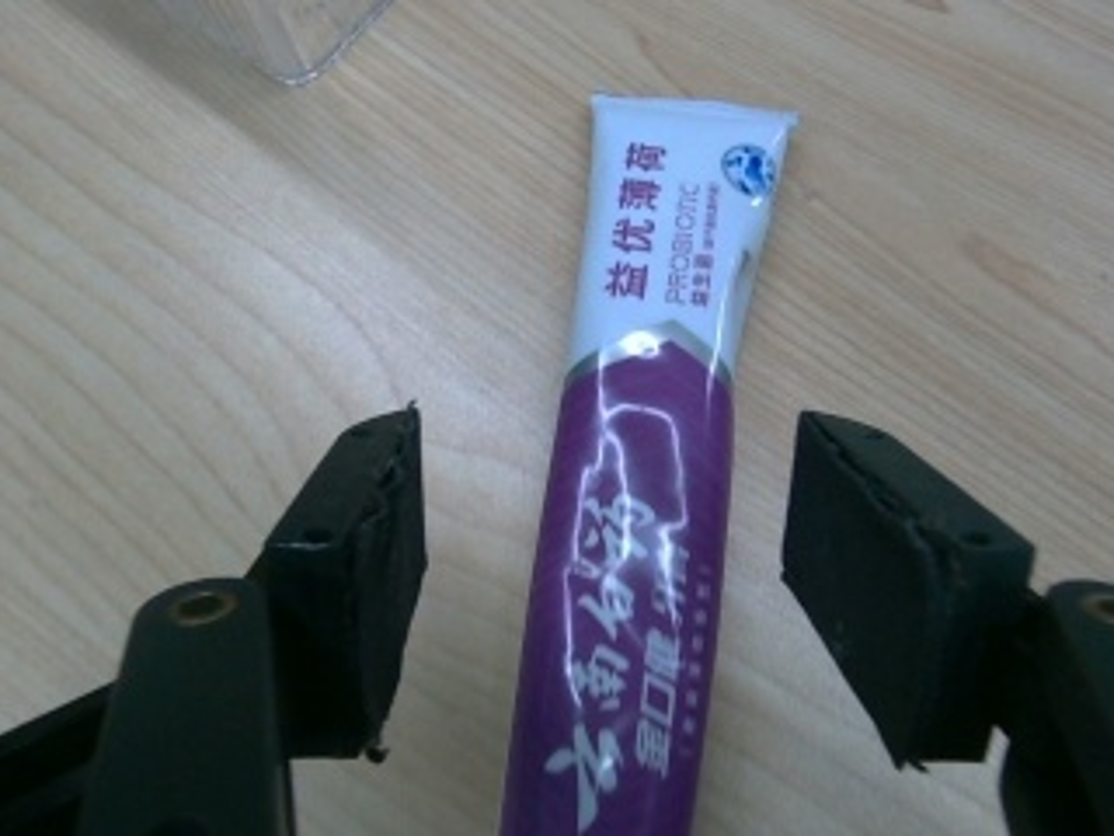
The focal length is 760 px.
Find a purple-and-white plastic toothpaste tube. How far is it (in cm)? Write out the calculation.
Location: (642, 524)
Edges: (552, 460), (728, 483)
Span in pixels = sqrt((728 - 552)^2 + (483 - 460)^2) = 177 px
Real span ≈ 3.2 cm
Depth = focal length * real span / span in pixels = 760 * 3.2 / 177 = 13.7 cm
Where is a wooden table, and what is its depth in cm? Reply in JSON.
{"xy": [67, 315], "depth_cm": 17.0}
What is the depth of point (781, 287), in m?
0.166
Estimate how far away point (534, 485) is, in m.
0.156
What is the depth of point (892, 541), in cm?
7.6
